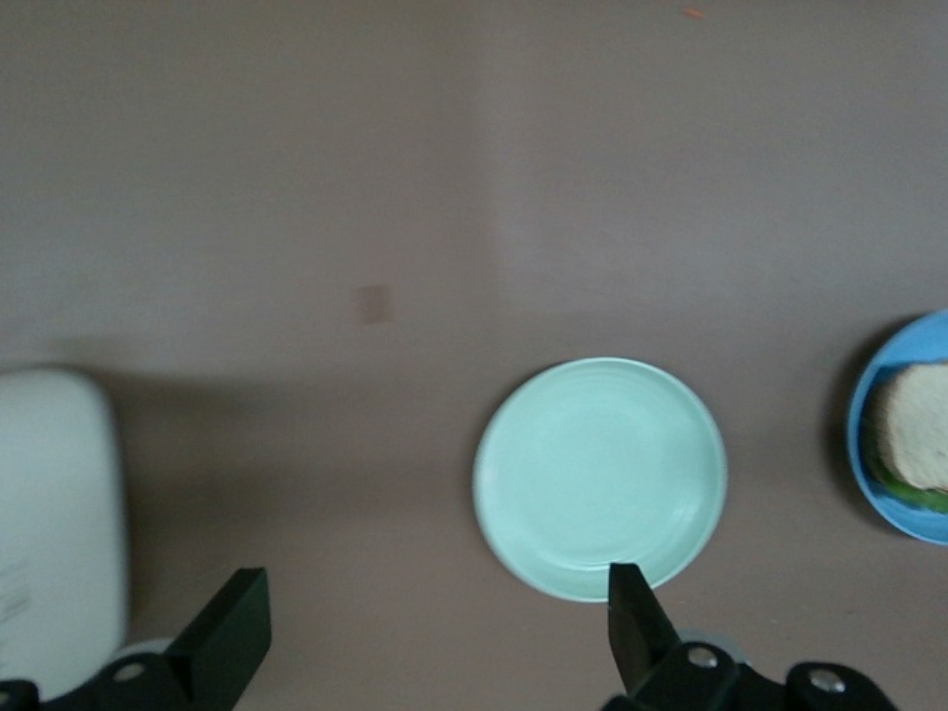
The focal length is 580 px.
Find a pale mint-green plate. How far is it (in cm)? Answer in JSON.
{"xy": [600, 465], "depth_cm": 47.1}
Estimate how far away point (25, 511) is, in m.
0.34
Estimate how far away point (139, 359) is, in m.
0.45
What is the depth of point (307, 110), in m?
0.44
